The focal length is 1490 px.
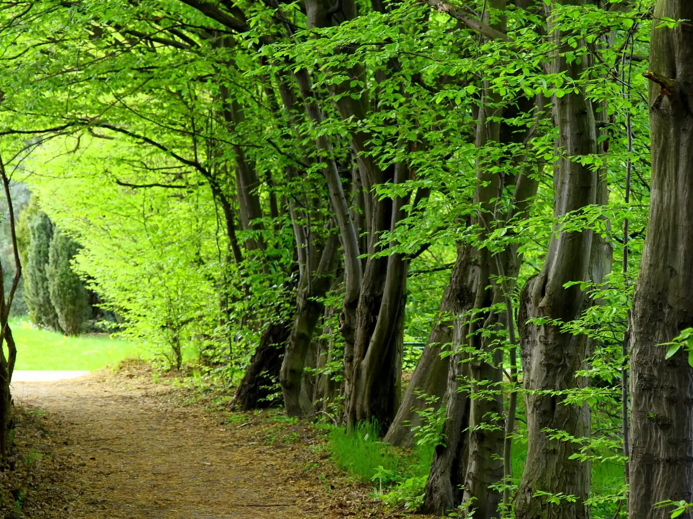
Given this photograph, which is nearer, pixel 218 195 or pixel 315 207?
pixel 315 207

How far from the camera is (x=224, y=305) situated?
29806 mm

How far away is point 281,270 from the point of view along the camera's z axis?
24.1m

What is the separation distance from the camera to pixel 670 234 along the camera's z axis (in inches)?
244

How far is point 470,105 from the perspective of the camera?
13379mm

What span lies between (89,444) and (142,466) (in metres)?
2.17

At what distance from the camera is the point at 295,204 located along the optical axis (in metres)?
21.9

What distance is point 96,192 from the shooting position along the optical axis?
32394 millimetres

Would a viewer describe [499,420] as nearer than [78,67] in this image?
Yes

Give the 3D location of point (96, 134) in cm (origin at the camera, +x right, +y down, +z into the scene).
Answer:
(-461, -231, 2752)

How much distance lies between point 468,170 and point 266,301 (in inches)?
476

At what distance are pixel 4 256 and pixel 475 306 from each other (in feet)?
184

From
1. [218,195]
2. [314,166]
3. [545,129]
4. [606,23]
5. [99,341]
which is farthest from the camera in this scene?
[99,341]

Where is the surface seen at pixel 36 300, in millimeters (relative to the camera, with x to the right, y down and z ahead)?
(-12380, 1626, 59732)

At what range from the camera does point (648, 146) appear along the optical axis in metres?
10.8

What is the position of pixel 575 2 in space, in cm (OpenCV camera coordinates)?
(140, -157, 910)

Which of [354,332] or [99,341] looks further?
[99,341]

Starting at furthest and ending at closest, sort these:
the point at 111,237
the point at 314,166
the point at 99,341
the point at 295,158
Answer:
the point at 99,341
the point at 111,237
the point at 295,158
the point at 314,166

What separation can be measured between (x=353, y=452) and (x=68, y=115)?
32.5ft

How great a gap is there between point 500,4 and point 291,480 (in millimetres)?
5620

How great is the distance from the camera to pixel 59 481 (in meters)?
14.2

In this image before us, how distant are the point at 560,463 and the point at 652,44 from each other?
14.1 feet

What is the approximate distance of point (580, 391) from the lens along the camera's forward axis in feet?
27.4
